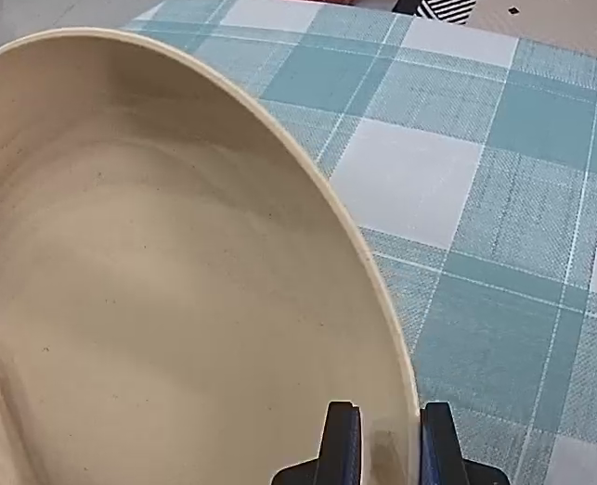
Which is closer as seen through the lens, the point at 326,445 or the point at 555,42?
the point at 326,445

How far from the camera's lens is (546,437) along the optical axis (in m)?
0.22

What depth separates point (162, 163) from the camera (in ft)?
0.49

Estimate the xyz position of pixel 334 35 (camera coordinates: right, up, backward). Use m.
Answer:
(0.023, 0.149, -0.390)

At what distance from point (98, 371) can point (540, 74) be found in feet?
1.03

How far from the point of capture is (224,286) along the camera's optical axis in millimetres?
148

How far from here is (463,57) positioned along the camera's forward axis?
0.36 m

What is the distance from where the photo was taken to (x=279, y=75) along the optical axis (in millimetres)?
377

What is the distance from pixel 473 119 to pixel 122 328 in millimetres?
246

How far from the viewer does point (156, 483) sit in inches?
6.56

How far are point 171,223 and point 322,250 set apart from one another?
4.4 cm

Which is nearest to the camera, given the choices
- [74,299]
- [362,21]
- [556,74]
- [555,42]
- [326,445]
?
[326,445]

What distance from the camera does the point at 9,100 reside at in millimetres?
153

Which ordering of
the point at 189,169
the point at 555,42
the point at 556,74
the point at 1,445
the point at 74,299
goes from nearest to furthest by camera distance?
1. the point at 189,169
2. the point at 74,299
3. the point at 1,445
4. the point at 556,74
5. the point at 555,42

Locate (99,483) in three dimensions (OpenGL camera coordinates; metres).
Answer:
(-0.071, -0.081, -0.176)

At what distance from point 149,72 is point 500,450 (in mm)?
199

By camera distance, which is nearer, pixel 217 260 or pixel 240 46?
pixel 217 260

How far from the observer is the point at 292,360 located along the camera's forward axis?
0.465ft

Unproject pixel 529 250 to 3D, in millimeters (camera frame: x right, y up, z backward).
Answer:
(116, -3, -270)

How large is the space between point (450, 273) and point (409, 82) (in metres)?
0.14

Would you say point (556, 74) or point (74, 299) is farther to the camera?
point (556, 74)

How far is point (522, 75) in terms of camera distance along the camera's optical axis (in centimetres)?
33.7

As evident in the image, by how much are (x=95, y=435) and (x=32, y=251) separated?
0.06 meters
